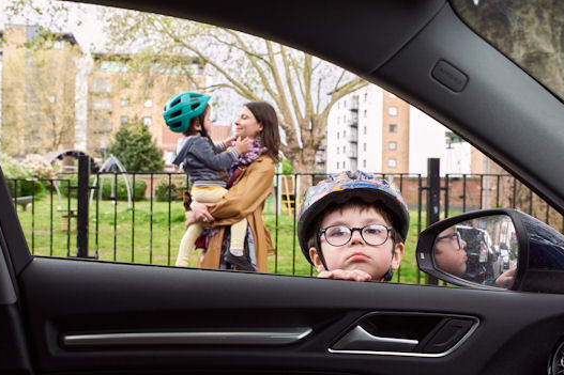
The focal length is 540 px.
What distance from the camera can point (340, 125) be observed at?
11.1m

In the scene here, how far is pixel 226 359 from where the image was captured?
1404mm

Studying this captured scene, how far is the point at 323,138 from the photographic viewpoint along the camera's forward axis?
417 inches

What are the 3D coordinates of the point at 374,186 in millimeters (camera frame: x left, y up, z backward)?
(-286, 3, -1702)

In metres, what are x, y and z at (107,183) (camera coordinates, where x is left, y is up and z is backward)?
(3.03, 0.07, -9.34)

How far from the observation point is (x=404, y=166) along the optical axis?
9.80 metres

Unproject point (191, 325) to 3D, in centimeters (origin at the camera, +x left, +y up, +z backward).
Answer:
(24, -37, -143)

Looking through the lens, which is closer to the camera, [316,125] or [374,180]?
[374,180]

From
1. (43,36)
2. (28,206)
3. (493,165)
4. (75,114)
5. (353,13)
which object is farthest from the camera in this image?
(75,114)

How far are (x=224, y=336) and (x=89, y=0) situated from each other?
0.87 m

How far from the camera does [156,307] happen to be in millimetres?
1441

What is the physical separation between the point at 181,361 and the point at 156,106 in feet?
41.0

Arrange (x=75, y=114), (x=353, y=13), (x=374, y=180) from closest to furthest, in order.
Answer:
(x=353, y=13) < (x=374, y=180) < (x=75, y=114)

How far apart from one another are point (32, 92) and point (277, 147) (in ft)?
97.5

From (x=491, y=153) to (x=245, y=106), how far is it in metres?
3.22

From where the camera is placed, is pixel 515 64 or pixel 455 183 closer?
pixel 515 64

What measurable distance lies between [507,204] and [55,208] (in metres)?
6.04

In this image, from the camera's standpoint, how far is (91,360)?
1.40 metres

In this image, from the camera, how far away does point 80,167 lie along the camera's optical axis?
5976 millimetres

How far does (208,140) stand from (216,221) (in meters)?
0.67

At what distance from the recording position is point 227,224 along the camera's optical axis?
412 cm

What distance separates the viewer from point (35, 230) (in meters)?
7.05

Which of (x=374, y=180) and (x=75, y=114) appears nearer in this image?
(x=374, y=180)
